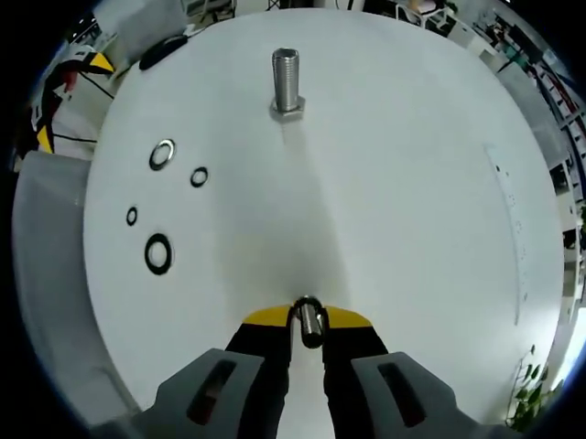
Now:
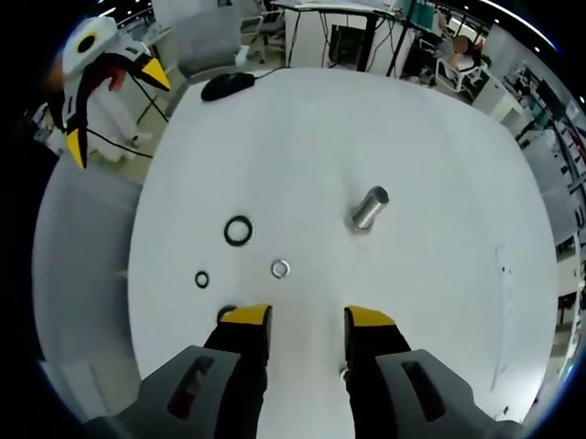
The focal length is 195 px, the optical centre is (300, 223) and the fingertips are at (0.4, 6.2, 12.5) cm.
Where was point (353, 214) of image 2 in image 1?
[276, 100]
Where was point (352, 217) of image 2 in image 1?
[276, 103]
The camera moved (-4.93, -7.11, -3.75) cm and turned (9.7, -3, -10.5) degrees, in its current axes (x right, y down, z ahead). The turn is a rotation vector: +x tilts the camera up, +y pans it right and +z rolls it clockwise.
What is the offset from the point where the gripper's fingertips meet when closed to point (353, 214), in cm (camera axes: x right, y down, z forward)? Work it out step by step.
Match in image 1: (276, 100)
Lens distortion: too large to triangulate
Depth ≈ 19.4 cm
Right of the camera ≈ 5.5 cm
Down from the camera ≈ -1.0 cm
From the fingertips = (right, down, depth) - fingertips = (5.5, -1.0, 19.4) - (0.4, 6.2, 12.5) = (5.1, -7.2, 6.9) cm
If I closed now, would that point be between the fingertips? no
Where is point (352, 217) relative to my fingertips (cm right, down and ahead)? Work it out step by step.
Match in image 1: (276, 103)
Lens distortion: too large to triangulate
Depth ≈ 19.5 cm
Right of the camera ≈ 5.4 cm
Down from the camera ≈ -0.7 cm
From the fingertips = (right, down, depth) - fingertips = (5.4, -0.7, 19.5) - (0.4, 6.2, 12.5) = (5.0, -6.9, 7.0) cm
If I closed now, would that point be between the fingertips? no
